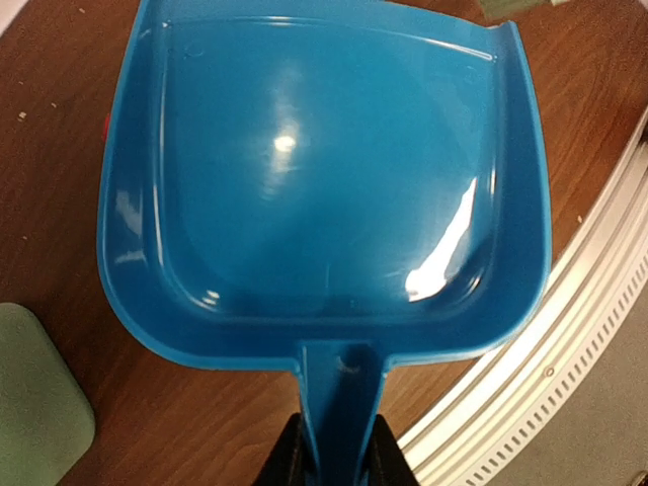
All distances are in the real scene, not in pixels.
- Any idea how far point (46,328) is from point (358,77)? A rough figure will do. Say it as you would aloud.
- thirty-eight centimetres
- Would you say point (126,452) lies more than 12 centimetres from where the camera is? Yes or no?
- yes
- Which is closest to the camera between point (499,271) and point (465,433)?
- point (499,271)
